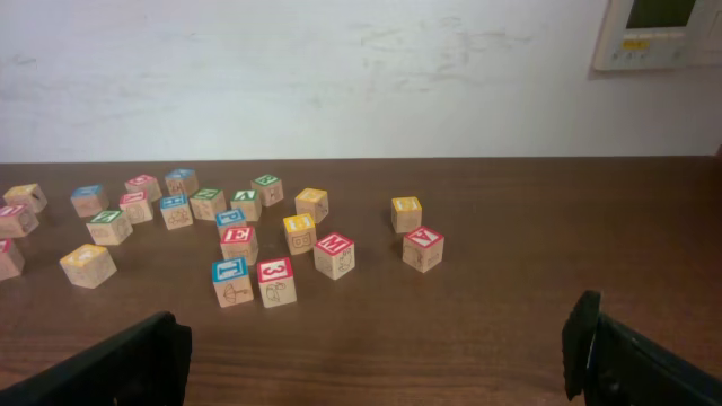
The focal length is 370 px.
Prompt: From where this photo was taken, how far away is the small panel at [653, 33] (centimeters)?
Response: 51.3 centimeters

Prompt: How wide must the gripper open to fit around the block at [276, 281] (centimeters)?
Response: 3.0 centimeters

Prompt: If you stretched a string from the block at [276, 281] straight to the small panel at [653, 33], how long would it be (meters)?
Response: 0.610 meters

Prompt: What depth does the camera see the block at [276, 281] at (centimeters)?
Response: 32.4 centimeters

